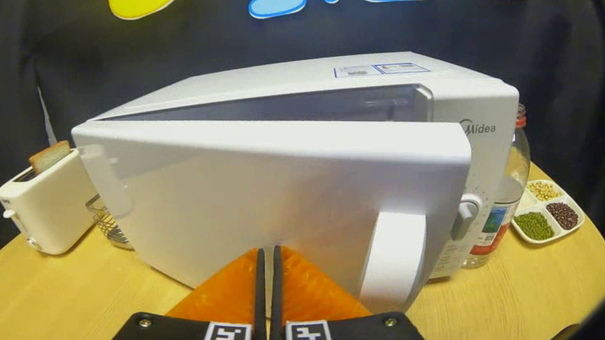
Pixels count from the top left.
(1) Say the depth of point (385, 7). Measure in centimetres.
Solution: 38.9
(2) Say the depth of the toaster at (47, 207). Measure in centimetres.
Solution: 31.4
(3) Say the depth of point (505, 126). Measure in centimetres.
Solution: 14.1
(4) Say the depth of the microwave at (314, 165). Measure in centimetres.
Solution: 11.0
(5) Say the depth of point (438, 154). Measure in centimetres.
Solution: 9.3
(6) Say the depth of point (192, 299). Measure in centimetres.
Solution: 9.3
